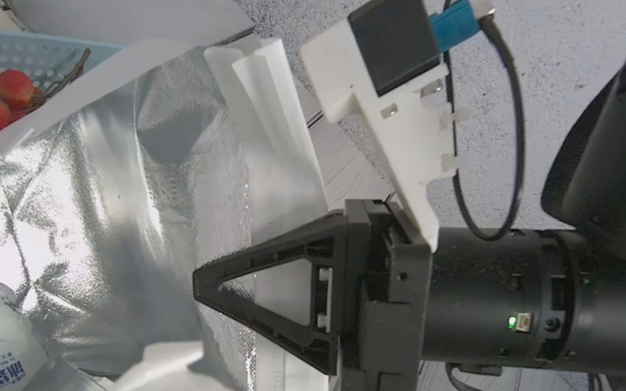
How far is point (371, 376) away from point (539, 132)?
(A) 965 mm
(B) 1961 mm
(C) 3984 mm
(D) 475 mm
D
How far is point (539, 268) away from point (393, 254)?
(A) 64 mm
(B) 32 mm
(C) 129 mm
A
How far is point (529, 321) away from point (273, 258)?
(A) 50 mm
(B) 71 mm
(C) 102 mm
C
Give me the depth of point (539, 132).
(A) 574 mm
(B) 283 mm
A
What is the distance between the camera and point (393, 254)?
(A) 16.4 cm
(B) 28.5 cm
A
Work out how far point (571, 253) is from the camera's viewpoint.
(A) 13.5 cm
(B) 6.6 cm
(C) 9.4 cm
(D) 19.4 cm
D
